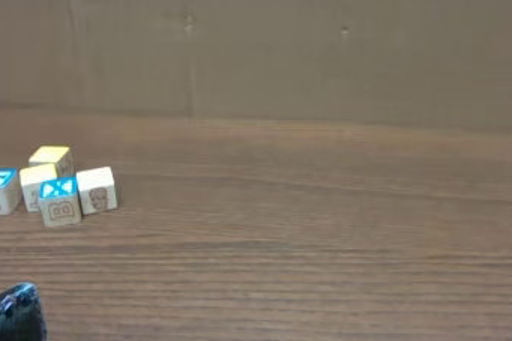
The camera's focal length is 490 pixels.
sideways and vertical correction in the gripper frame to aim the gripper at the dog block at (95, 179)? left 16.6 cm, then down 15.0 cm
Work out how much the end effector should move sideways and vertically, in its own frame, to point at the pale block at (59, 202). left 18.8 cm, then down 15.5 cm
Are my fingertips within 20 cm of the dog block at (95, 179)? no
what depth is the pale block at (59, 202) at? 41.5 cm
